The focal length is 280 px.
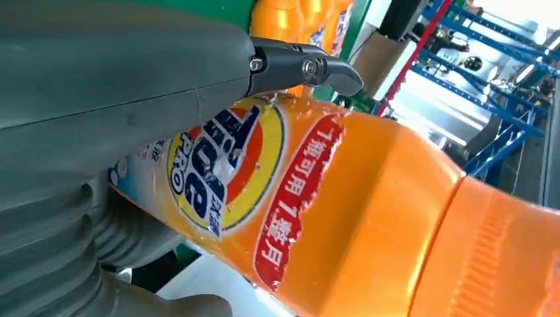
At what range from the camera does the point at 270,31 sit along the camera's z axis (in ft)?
1.331

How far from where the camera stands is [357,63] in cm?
109.3
